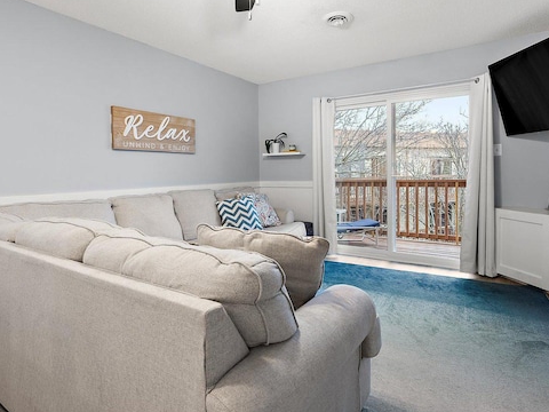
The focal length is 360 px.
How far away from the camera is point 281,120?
4880mm

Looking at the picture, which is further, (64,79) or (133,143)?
(133,143)

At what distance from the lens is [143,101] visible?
3.42 metres

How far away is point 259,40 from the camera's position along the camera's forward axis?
3.36 meters

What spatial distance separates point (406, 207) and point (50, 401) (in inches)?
179

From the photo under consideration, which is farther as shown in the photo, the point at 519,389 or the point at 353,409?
the point at 519,389

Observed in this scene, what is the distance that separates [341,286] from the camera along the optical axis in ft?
4.83

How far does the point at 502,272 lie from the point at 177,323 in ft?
11.7

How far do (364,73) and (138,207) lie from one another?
2938mm

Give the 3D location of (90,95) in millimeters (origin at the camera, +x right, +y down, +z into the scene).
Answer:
(-1521, -916, 2974)

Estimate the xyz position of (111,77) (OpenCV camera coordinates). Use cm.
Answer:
(-142, -112, 313)

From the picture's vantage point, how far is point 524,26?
10.3 feet

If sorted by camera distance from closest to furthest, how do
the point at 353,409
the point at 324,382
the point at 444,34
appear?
1. the point at 324,382
2. the point at 353,409
3. the point at 444,34

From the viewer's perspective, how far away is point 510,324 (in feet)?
8.25

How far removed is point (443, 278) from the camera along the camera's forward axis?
3562 mm

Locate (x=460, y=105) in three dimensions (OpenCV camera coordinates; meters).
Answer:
(1.98, -1.07, 3.86)

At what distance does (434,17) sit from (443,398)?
9.06 ft

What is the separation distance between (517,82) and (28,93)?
392 centimetres

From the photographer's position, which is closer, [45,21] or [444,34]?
[45,21]

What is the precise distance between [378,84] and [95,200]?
3205 millimetres

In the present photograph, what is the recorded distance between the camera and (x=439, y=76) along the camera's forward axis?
149 inches

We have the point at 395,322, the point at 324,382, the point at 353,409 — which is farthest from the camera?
the point at 395,322

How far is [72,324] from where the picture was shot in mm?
1146
